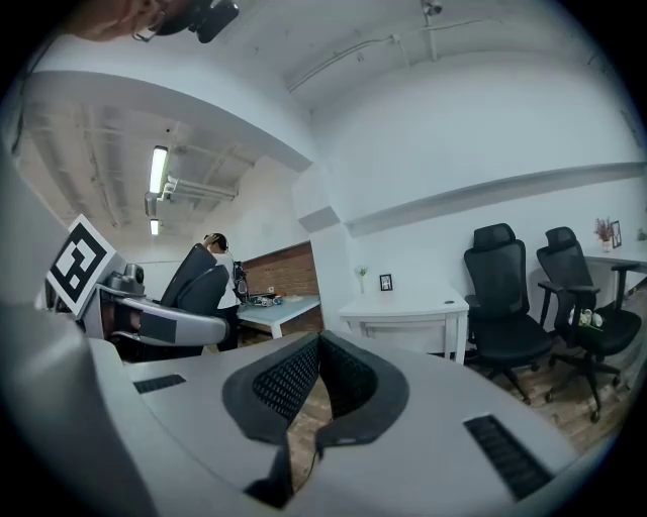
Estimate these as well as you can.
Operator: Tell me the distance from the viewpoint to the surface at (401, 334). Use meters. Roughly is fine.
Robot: 1.22 meters
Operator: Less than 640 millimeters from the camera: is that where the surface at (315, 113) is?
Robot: Nope
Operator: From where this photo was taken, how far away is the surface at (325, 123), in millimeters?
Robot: 1472 millimeters
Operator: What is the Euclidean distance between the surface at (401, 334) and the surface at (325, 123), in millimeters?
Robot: 2407 millimeters
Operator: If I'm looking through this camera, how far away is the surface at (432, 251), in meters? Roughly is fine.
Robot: 1.14 meters
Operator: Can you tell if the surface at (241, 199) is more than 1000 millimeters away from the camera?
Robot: Yep
